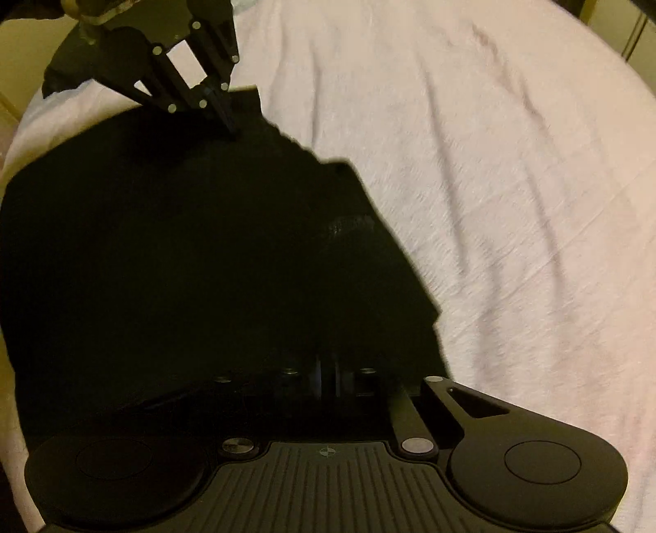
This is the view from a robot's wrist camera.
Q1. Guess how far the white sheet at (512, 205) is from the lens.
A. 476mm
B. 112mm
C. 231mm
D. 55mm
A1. C. 231mm

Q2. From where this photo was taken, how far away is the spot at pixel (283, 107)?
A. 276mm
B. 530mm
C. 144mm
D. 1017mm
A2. A. 276mm

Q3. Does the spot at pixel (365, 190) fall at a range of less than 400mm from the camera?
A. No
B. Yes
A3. B. Yes

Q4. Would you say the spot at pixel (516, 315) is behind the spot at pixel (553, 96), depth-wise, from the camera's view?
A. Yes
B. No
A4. B. No

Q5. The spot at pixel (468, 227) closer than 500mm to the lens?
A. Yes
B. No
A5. A. Yes

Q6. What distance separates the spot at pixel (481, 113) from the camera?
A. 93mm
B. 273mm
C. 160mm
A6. B. 273mm

